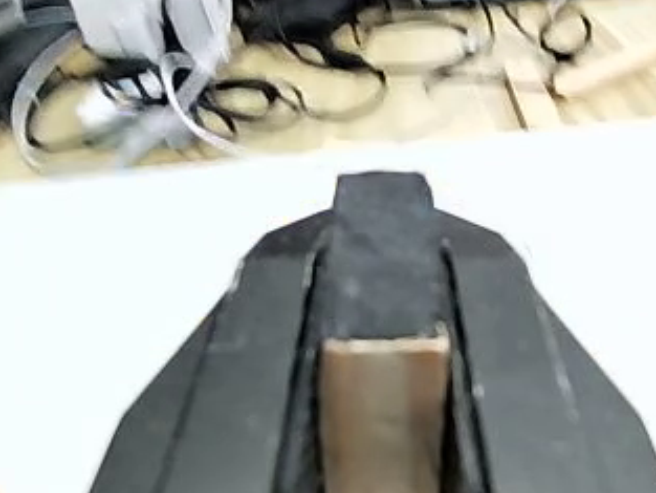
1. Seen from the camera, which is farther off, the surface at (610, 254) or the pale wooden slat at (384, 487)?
the surface at (610, 254)
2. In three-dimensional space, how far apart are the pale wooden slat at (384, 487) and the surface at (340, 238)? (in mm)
about 29 mm
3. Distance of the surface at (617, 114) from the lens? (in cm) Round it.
about 44 cm
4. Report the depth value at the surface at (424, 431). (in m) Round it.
about 0.07 m
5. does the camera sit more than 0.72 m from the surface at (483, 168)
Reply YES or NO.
NO
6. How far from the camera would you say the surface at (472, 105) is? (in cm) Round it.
about 48 cm
